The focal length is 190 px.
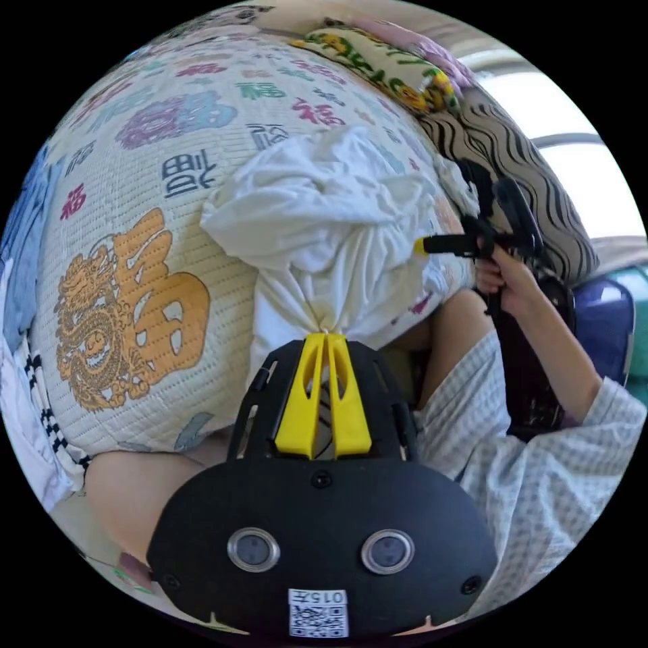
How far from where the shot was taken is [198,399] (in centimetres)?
18.8

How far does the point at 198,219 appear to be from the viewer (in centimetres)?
18.1

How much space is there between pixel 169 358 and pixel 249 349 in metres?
0.10

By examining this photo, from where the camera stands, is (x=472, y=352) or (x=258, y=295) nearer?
(x=258, y=295)

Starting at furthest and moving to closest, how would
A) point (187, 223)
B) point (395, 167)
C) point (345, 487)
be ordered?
point (395, 167) → point (187, 223) → point (345, 487)

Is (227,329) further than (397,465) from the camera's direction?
Yes

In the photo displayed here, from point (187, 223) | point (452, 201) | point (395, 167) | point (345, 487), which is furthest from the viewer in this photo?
point (452, 201)

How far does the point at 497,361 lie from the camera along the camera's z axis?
1.205 feet

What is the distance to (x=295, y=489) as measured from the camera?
4.3 cm

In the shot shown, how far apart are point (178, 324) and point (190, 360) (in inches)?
1.67

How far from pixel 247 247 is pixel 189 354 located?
0.451 feet

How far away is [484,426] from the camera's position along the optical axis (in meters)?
0.29

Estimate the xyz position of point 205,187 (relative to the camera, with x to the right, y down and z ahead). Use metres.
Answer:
(-0.165, -0.195, 0.179)

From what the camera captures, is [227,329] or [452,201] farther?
[452,201]

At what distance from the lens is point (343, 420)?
0.232ft

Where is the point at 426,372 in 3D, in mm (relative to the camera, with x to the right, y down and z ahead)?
(293, 120, 510)

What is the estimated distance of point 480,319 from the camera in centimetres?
43.9

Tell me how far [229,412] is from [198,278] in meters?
0.17

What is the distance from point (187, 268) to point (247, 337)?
11.2cm

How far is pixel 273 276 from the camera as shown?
0.717 feet

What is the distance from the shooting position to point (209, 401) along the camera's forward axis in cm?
19.7

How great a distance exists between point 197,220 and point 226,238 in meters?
0.06

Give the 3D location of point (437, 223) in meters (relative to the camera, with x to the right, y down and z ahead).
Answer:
(0.325, -0.322, 0.455)
